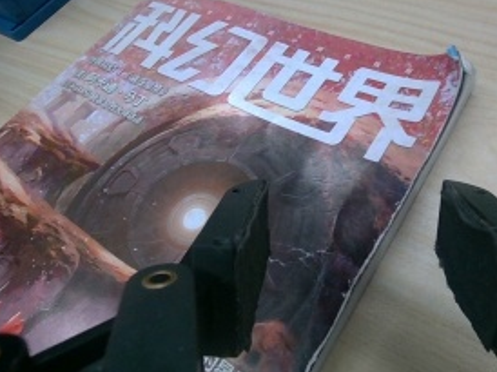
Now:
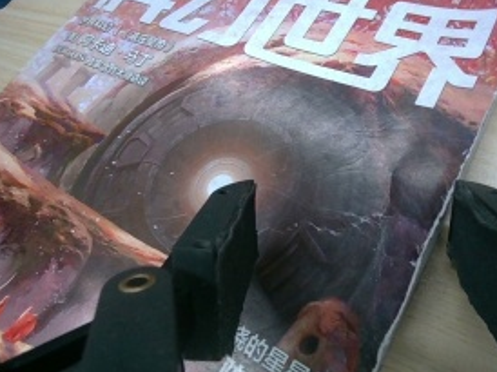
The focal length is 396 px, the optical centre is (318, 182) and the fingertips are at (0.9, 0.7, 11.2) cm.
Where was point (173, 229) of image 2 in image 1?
[150, 252]
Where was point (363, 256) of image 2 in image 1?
[305, 286]
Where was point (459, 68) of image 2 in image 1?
[403, 129]
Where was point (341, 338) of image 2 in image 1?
[279, 354]
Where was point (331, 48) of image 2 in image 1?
[300, 104]
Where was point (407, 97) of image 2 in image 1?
[358, 151]
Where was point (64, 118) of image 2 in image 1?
[65, 146]
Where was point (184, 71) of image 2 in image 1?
[174, 114]
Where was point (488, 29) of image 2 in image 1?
[430, 98]
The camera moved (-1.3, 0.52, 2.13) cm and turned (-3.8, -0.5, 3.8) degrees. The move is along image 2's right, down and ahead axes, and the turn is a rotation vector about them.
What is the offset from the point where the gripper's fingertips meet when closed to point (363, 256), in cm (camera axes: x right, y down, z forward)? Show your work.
Match in image 1: (305, 286)
Lens distortion: small
Corrected for the turn = (305, 286) rotated by (3.8, 0.5, -3.8) degrees = (315, 259)
Parallax in x = 315 − 363 = -48 px
Pixels from centre = 315 − 318 = -3 px
Depth = (focal length × move right − pixels from centre × move ahead) / parallax = (396 × (-1.3) − (-3) × 2.13) / (-48) = (-514.8 − (-6.39)) / (-48) = -508.41 / (-48) = 10.6 cm
Right of the camera = (x − centre x) × depth / focal length = (363 − 318) × 10.6 / 396 = 1.2 cm
Down from the camera = (y − centre y) × depth / focal length = (256 − 182) × 10.6 / 396 = 2.0 cm
Offset = (right, down, depth) − fingertips = (1.2, 2.0, 10.6) − (0.9, 0.7, 11.2) = (0.3, 1.3, -0.6) cm
Is that point where the fingertips would close? maybe
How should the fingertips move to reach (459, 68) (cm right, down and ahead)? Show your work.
Match in image 1: (403, 129)
Lens distortion: small
Corrected for the turn = (403, 129) rotated by (3.8, 0.5, -3.8) degrees = (403, 96)
Parallax in x = 403 − 459 = -56 px
Pixels from centre = 403 − 318 = 85 px
Depth = (focal length × move right − pixels from centre × move ahead) / parallax = (396 × (-1.3) − 85 × 2.13) / (-56) = (-514.8 − 181.05) / (-56) = -695.85 / (-56) = 12.4 cm
Right of the camera = (x − centre x) × depth / focal length = (459 − 318) × 12.4 / 396 = 4.4 cm
Down from the camera = (y − centre y) × depth / focal length = (68 − 182) × 12.4 / 396 = -3.6 cm
Offset = (right, down, depth) − fingertips = (4.4, -3.6, 12.4) − (0.9, 0.7, 11.2) = (3.5, -4.3, 1.2) cm
Is that point where the fingertips would close? no
